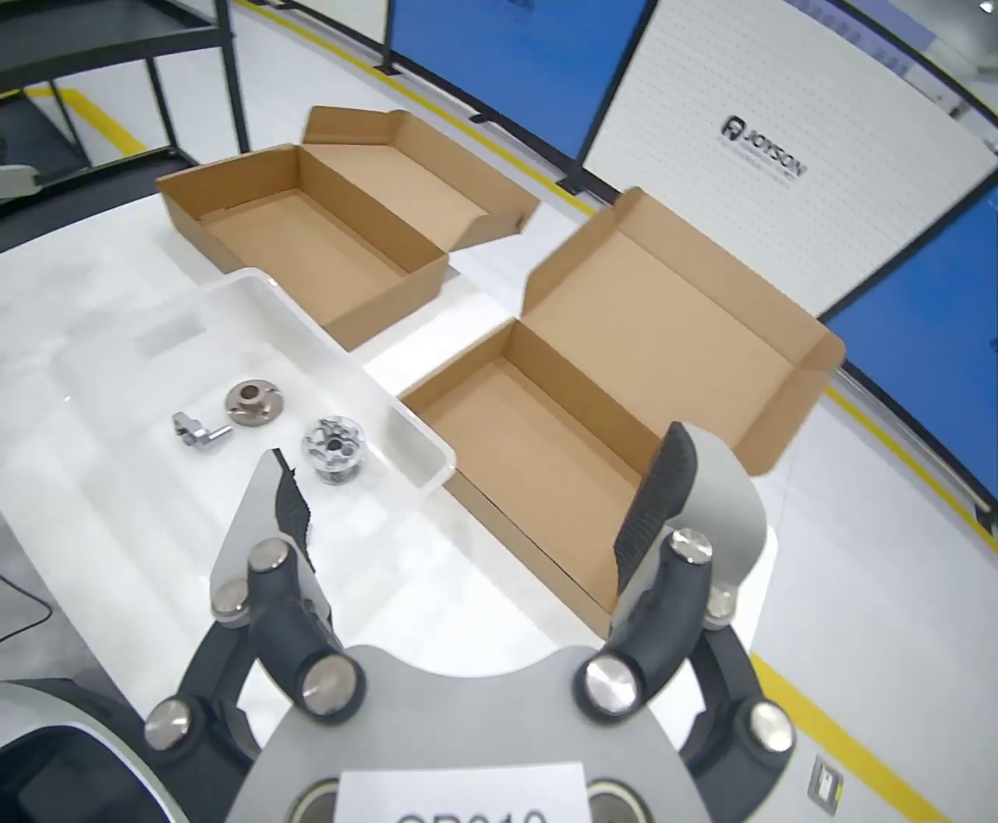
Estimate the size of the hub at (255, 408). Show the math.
True size ≈ 4.9 cm
Endpoints: (246, 380), (261, 425)
Apparent size = √((261 − 246)² + (425 − 380)²) = 47 px
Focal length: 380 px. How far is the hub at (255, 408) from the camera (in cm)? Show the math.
Distance = focal length × true size ÷ apparent size = 380 × 4.9 ÷ 47 = 39.6 cm
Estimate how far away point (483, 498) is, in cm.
36.2
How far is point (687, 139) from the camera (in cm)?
147.4
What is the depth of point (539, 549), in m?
0.354
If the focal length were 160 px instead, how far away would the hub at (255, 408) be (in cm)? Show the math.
Distance = focal length × true size ÷ apparent size = 160 × 4.9 ÷ 47 = 16.7 cm
